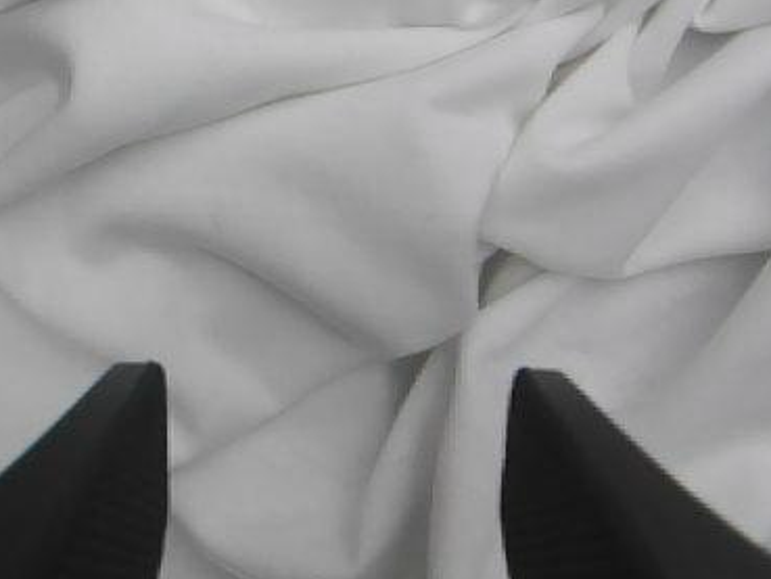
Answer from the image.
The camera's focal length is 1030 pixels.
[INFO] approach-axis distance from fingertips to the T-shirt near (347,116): 12 centimetres
